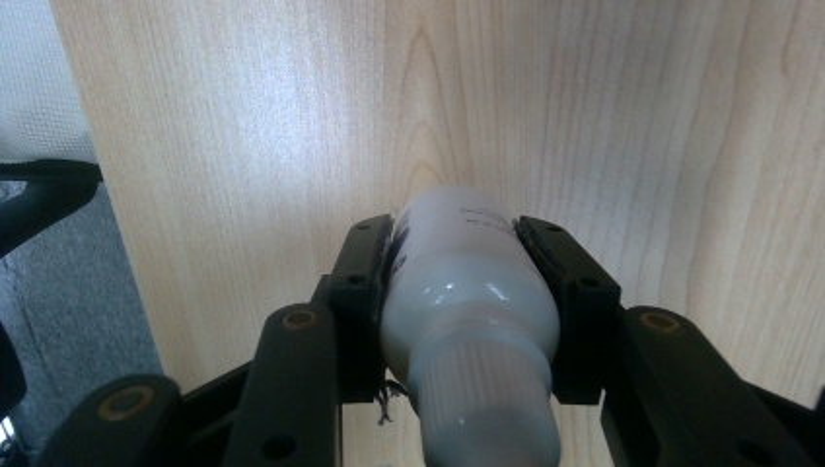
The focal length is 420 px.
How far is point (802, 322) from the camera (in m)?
0.189
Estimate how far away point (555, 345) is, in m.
0.076
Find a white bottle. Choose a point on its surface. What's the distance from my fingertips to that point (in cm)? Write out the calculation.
Where the fingertips would meet: pixel (445, 257), depth ≈ 11.2 cm
White bottle: pixel (471, 316), depth ≈ 6.8 cm
Ahead = object depth - fingertip depth = 6.8 - 11.2 = -4.4 cm
Right of the fingertips ≈ 0.1 cm
Down from the fingertips ≈ 0.7 cm
Total distance = √(ahead² + right² + down²) = √((-4.4)² + 0.1² + 0.7²) = 4.5 cm
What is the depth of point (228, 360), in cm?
19.6
